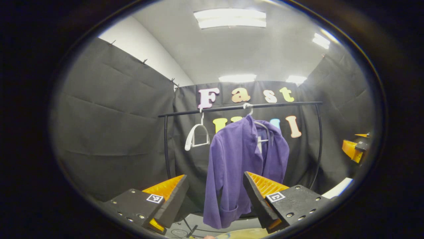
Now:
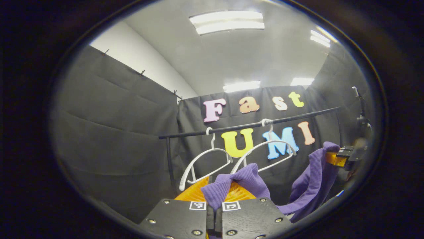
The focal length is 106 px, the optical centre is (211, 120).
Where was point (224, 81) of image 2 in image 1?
[220, 73]
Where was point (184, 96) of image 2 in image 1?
[180, 84]
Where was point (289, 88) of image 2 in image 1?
[281, 84]
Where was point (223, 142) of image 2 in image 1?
[214, 127]
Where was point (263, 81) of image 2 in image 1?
[257, 75]
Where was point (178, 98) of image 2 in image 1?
[175, 85]
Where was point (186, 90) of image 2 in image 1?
[184, 79]
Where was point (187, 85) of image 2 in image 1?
[184, 74]
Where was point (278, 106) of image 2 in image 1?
[268, 98]
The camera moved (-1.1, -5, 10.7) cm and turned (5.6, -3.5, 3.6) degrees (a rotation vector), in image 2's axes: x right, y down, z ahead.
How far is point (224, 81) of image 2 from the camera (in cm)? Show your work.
Match in image 1: (220, 73)
Lens distortion: too large to triangulate
Depth by eye ≈ 282.3 cm
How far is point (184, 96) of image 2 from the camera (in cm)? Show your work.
Match in image 1: (180, 84)
Lens distortion: too large to triangulate
Depth by eye ≈ 224.8 cm
